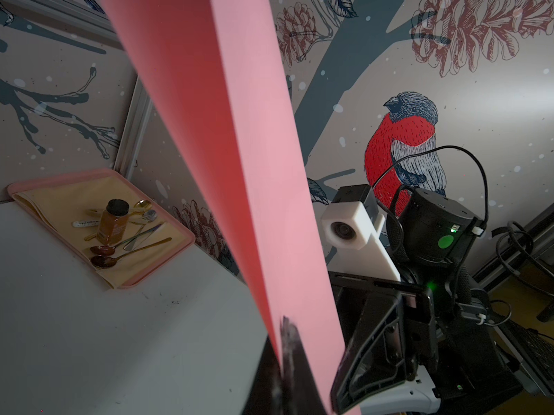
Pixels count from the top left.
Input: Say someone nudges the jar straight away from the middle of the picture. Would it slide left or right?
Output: Left.
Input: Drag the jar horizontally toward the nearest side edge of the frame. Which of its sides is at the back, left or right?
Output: Right.
